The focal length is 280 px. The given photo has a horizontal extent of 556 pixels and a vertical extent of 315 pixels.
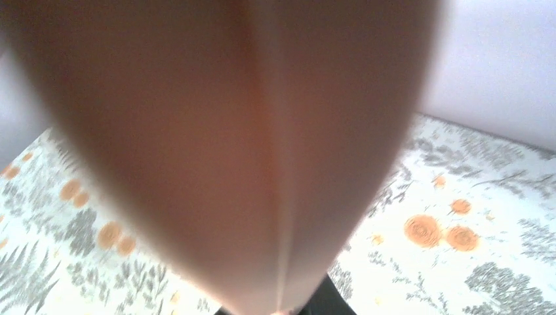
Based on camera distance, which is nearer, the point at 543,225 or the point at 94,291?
the point at 543,225

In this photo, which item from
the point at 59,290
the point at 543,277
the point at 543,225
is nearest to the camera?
the point at 543,277

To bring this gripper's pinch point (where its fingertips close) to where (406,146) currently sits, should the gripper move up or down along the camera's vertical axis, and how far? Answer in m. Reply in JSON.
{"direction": "up", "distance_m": 0.053}

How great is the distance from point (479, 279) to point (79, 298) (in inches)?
19.82

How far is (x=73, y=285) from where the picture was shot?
0.402 meters

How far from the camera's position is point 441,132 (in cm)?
38.4

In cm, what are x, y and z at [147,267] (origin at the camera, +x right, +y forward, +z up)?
(-18.2, 38.8, -14.9)

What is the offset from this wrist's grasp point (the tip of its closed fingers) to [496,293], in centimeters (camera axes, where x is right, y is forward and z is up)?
(21.7, 18.6, -10.1)

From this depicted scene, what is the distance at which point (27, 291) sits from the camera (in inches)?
16.35

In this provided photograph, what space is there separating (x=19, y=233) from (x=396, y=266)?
0.629 meters

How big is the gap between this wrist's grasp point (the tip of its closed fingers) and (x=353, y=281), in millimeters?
260

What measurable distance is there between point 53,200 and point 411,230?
0.583 metres

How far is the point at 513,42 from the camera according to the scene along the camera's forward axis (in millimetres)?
270

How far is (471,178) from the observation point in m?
0.344

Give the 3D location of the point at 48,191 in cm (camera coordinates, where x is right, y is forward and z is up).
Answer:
(-42.3, 51.0, -5.8)

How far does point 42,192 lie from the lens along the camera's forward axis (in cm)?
51.3

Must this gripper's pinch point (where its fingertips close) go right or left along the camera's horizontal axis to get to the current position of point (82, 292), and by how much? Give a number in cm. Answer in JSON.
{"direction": "left", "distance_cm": 27.9}

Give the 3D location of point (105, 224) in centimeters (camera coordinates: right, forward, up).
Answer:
(-27.6, 44.3, -10.3)

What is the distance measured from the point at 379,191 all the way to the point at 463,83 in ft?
0.535

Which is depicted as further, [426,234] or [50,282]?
[50,282]

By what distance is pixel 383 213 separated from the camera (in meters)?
0.348

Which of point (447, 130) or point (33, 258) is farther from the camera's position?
point (33, 258)

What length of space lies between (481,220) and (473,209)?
0.015 metres

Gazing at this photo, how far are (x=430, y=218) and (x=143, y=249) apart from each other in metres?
0.387

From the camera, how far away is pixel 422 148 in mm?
379

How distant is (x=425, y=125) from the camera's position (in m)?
0.395

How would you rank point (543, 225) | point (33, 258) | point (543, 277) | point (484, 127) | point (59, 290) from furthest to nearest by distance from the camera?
1. point (33, 258)
2. point (59, 290)
3. point (484, 127)
4. point (543, 225)
5. point (543, 277)
